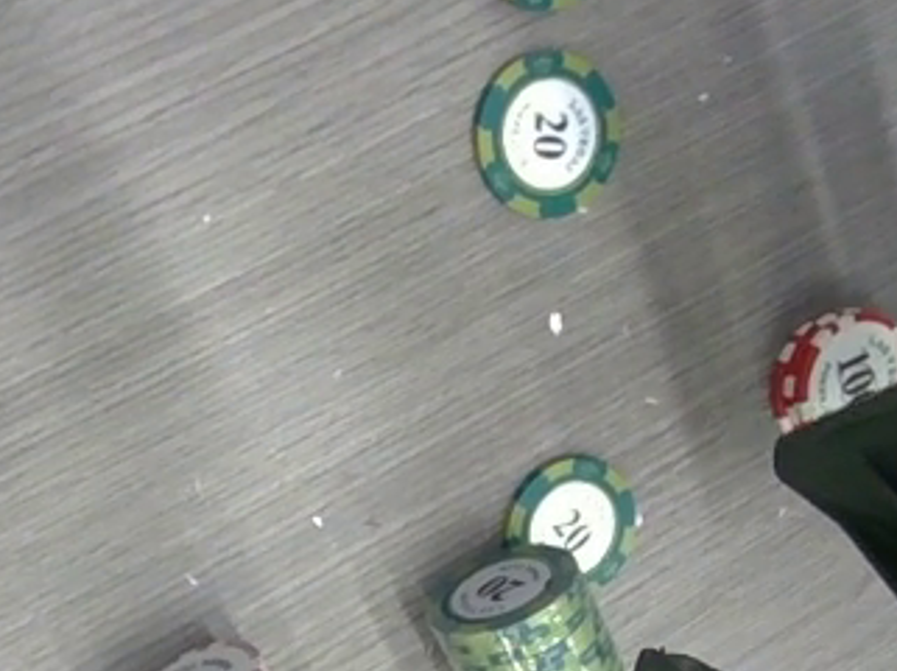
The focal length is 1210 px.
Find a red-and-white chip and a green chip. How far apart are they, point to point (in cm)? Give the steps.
Red-and-white chip: pixel (842, 359), depth ≈ 33.4 cm
Green chip: pixel (546, 107), depth ≈ 29.6 cm
Gap in the image plane ≈ 10.7 cm
Depth gap = 33.4 - 29.6 = 3.8 cm
Straight-line distance = sqrt(gap in the image plane^2 + depth gap^2) = sqrt(10.7^2 + 3.8^2) = 11.4 cm
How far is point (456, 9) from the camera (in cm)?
28.6
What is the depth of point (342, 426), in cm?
30.0
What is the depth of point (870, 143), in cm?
33.3
